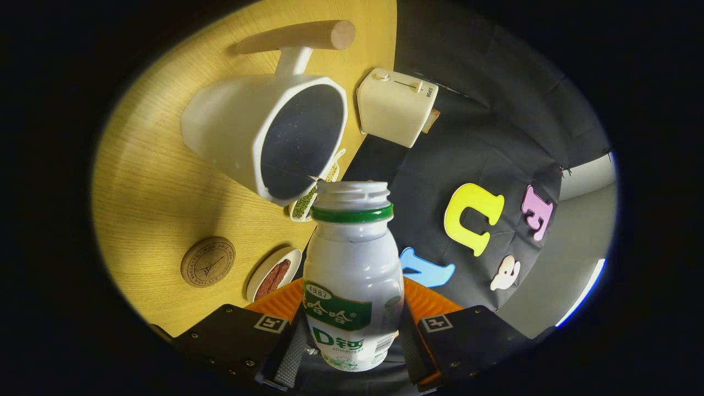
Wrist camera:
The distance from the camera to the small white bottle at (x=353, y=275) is 7.1 cm.
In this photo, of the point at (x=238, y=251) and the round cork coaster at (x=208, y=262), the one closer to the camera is the round cork coaster at (x=208, y=262).
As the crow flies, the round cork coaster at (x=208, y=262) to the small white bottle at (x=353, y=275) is 22.0 cm.
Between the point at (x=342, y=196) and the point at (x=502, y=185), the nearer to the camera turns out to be the point at (x=342, y=196).
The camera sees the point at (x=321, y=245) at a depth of 7.8 cm.
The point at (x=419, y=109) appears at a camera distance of 29.8 cm.
